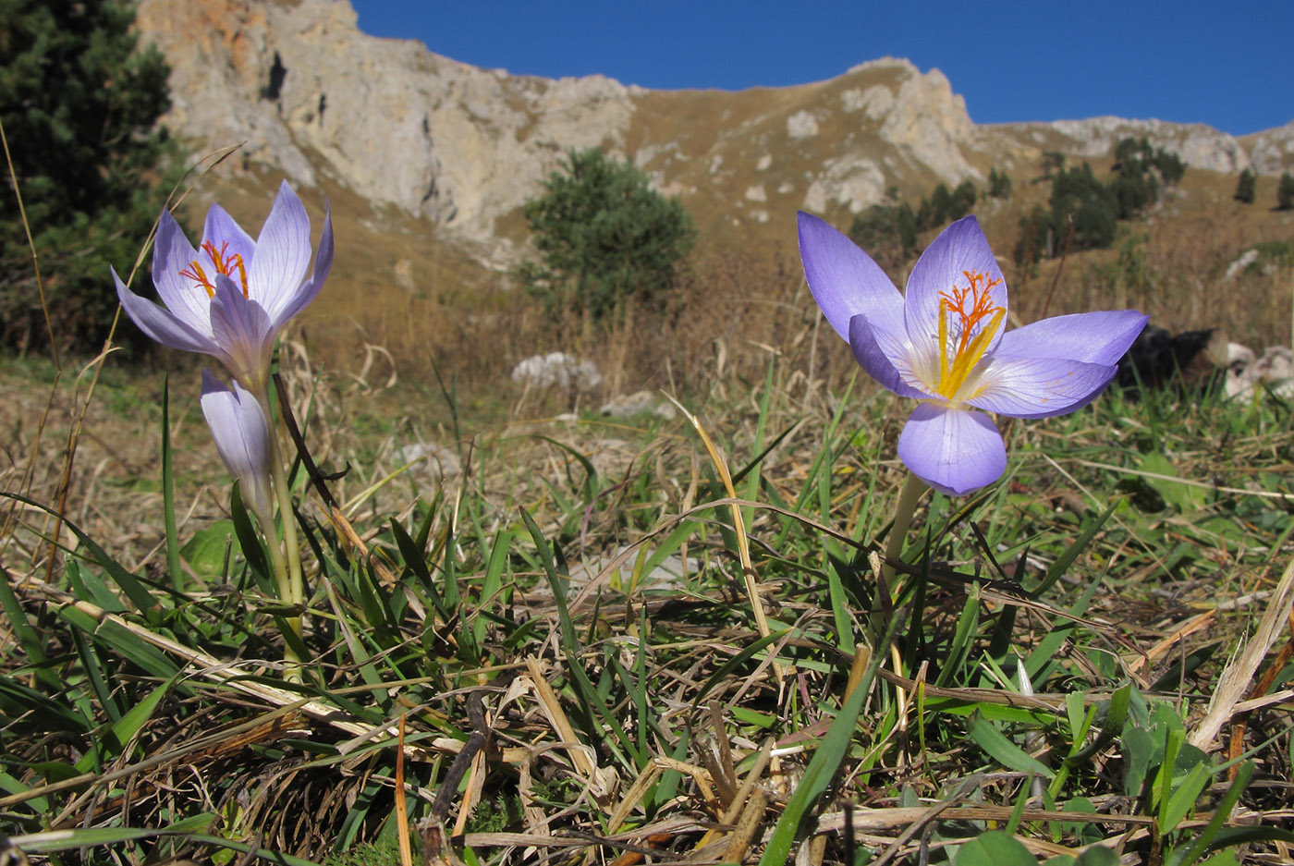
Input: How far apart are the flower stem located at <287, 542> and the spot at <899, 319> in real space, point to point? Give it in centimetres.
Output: 16.4
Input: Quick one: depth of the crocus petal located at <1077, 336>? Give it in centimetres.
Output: 19.9
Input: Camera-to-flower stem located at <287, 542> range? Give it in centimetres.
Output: 20.8
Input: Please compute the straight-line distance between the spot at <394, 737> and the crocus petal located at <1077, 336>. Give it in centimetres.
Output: 19.5
